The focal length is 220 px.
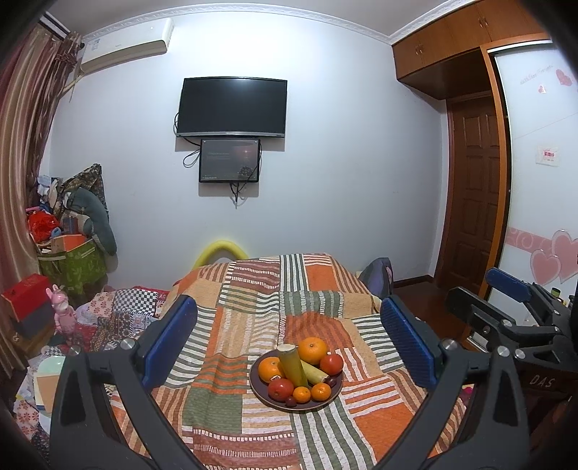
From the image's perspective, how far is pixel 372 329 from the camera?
0.559m

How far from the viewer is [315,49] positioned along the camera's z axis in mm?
1313

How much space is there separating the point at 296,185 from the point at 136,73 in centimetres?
157.7

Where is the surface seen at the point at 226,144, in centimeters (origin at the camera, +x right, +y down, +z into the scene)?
(-40.3, -56.8, 129.7)

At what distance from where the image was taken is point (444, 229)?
1911 millimetres

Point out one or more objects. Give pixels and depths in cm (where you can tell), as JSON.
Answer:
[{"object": "dark round plate", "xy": [265, 396], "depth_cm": 33.7}, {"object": "striped patchwork cloth", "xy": [252, 310], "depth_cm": 65.3}, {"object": "wooden door", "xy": [473, 195], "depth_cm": 153.1}, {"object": "green bin", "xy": [72, 263]}]

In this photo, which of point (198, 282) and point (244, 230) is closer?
point (198, 282)

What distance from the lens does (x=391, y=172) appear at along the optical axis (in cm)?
171.7

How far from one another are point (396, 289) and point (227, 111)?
2.147 m

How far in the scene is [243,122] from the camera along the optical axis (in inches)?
50.90

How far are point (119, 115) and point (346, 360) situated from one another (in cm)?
191.0

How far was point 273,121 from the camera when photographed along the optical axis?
1.340 meters

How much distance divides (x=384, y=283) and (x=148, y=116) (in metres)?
2.147

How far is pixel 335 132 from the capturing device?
5.001 feet

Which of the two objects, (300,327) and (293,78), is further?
(293,78)

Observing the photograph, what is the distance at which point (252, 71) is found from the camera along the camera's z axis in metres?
1.271

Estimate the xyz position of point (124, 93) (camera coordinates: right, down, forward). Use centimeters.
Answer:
(-123.4, -103.8, 105.5)

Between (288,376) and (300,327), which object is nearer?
(288,376)
